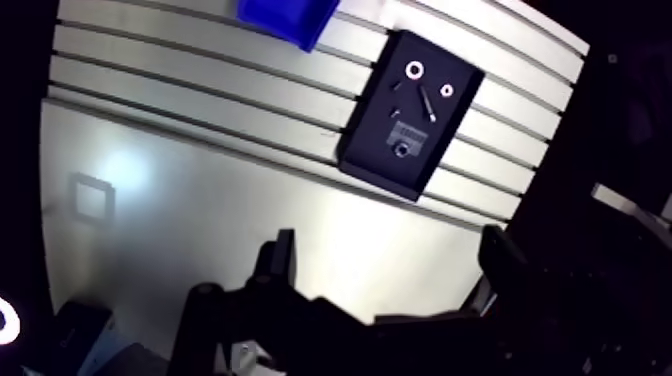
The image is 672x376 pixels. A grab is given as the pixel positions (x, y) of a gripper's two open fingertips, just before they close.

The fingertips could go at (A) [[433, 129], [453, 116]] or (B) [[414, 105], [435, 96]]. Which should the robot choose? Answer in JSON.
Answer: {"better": "B", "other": "misses"}

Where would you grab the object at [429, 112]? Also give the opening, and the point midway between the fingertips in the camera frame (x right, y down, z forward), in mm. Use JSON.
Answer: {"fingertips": [[414, 107], [437, 98]], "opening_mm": 34, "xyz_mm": [143, -122, 503]}

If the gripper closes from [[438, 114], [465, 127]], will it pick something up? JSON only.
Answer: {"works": true}

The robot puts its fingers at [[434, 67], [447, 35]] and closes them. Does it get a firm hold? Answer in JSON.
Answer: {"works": true}

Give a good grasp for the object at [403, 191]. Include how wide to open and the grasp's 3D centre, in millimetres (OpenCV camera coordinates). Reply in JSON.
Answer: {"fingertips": [[434, 126], [458, 138]], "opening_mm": 41, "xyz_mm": [176, -84, 518]}

